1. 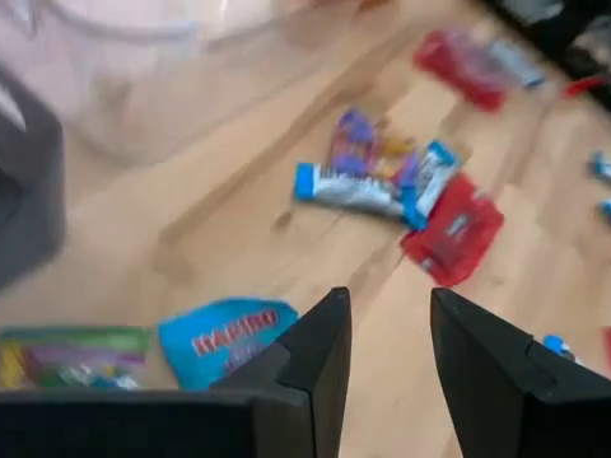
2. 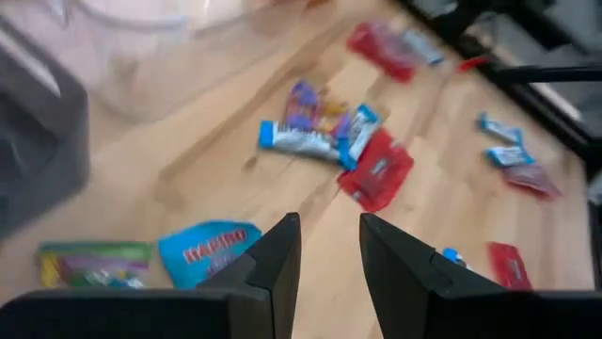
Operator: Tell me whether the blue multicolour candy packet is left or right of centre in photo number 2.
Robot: Left
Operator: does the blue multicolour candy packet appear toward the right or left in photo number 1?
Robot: Left
